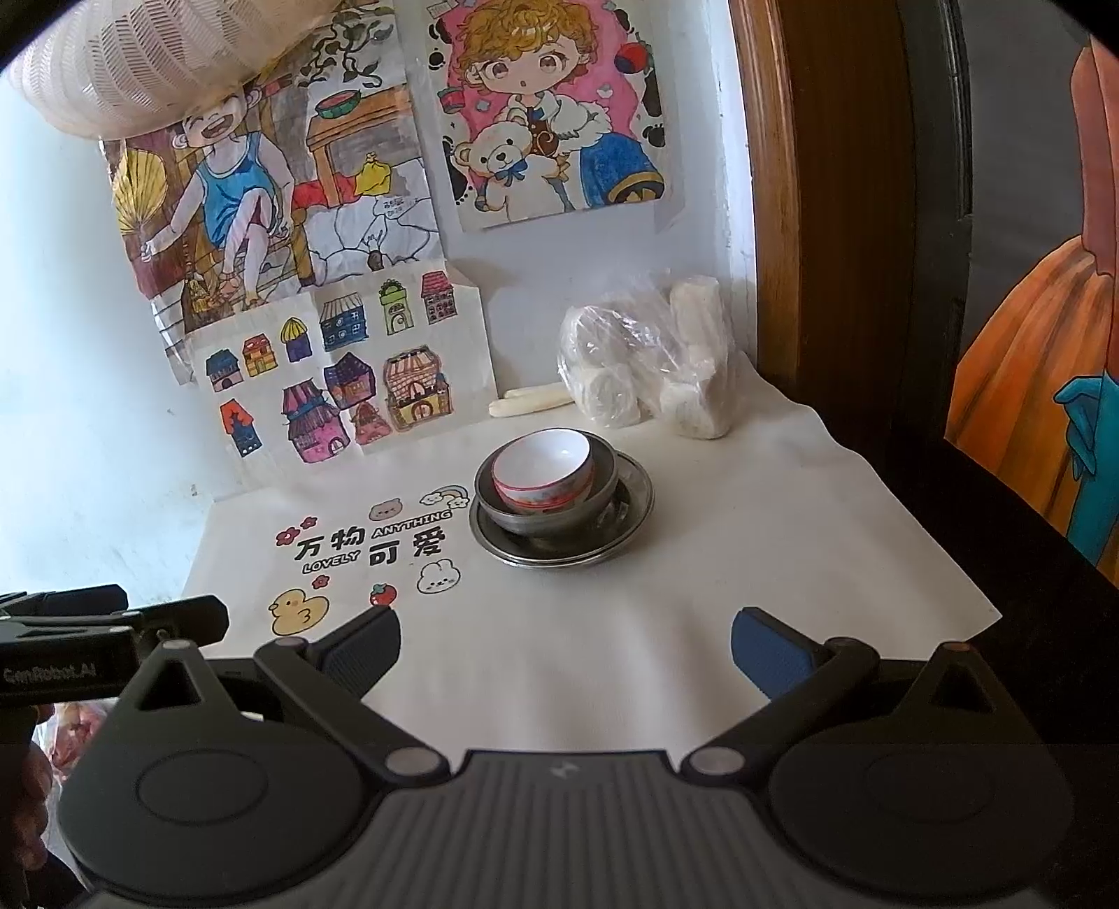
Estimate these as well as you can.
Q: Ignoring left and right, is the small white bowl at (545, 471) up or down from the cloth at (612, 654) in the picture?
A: up
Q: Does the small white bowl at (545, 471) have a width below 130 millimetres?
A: yep
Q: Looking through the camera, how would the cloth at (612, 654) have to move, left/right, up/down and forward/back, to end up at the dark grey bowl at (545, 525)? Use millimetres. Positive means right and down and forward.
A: -49, -90, 55
